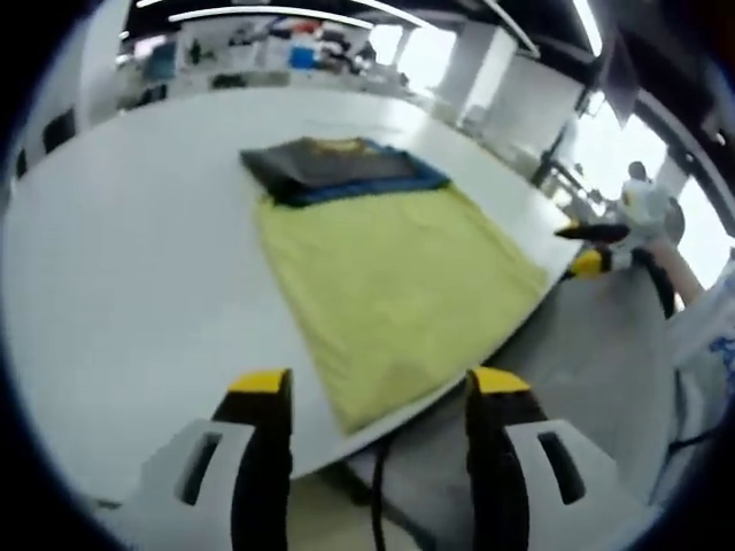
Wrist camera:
So how far is the point at (202,184) from the yellow garment seen at (391,281)?
A: 475 mm B: 278 mm C: 95 mm D: 163 mm
Answer:
B
So how far is the point at (216,152) from the point at (433,295)?
A: 137 mm B: 235 mm C: 402 mm D: 80 mm
Answer:
C
So how far is the point at (374,154) from the point at (552,224)?
A: 506 mm B: 770 mm
Answer:
A
So how far is the point at (433,293) from the point at (299,74)?
A: 1361 mm B: 417 mm C: 2460 mm D: 753 mm
Answer:
C
Tell me the distance from the viewpoint to the yellow garment seen at (391,281).
A: 78 mm B: 232 mm C: 112 mm D: 161 mm
Answer:
B
Less than 200 mm between the lens and the point at (374,154)?
A: Yes B: No
Answer:
B
